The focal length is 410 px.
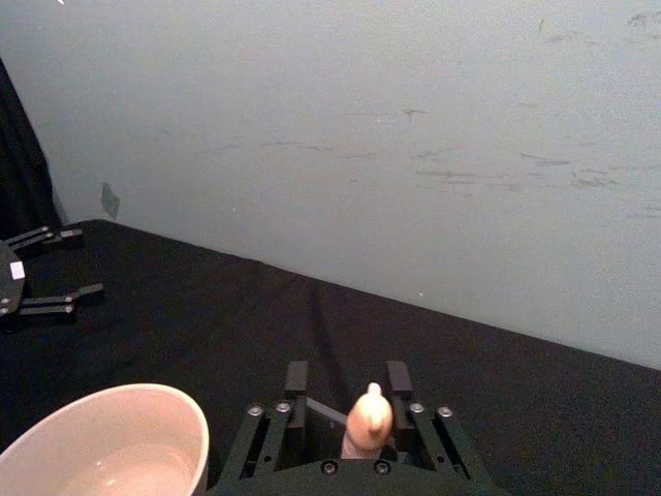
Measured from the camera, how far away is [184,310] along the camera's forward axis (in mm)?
496

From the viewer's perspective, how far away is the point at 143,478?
0.285m

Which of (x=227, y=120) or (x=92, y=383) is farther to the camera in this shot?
(x=227, y=120)

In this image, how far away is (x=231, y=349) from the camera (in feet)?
1.395

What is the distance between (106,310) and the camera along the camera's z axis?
509 millimetres

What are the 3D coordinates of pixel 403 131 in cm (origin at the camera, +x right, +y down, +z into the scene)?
(7.5, -11.7, 40.8)

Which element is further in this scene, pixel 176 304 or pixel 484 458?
pixel 176 304

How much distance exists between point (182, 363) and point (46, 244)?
0.168 meters

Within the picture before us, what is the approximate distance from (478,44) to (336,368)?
1.033 feet

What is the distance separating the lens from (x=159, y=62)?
0.550 m

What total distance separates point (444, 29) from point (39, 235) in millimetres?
410

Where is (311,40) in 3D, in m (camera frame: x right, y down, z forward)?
(-0.018, -0.215, 0.419)

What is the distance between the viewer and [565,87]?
32.0cm

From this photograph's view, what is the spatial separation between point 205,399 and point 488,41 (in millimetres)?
395

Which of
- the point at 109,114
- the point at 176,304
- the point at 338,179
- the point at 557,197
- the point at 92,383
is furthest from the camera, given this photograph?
the point at 109,114

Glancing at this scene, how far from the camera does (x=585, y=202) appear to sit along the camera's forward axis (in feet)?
1.136

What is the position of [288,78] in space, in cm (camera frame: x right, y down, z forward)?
(-4.5, -19.0, 45.3)

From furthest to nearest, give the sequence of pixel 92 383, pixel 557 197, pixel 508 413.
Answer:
1. pixel 92 383
2. pixel 557 197
3. pixel 508 413

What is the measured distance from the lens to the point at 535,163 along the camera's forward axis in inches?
13.97

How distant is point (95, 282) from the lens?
57.9 cm

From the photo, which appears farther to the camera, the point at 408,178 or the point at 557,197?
the point at 408,178

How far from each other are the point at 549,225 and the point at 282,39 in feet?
1.087

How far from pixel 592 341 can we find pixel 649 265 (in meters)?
0.094
